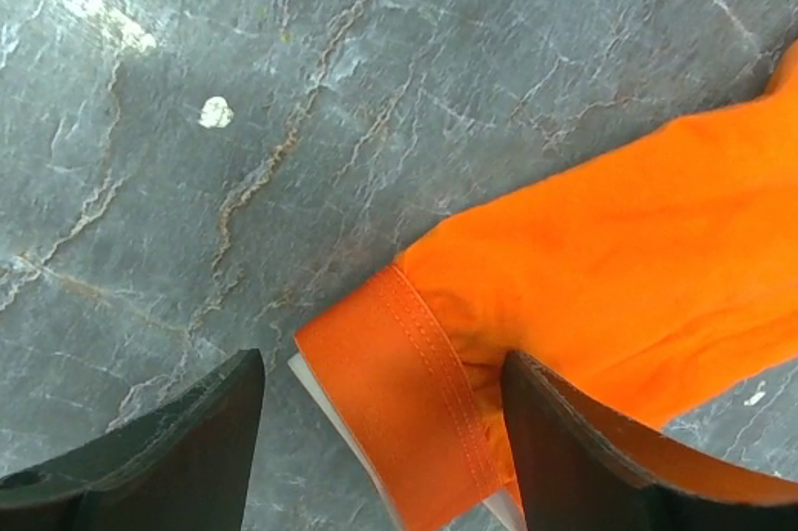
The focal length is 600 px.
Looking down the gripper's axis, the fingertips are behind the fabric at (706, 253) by 1.8 centimetres.
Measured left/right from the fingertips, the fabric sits 8.0 centimetres to the right.
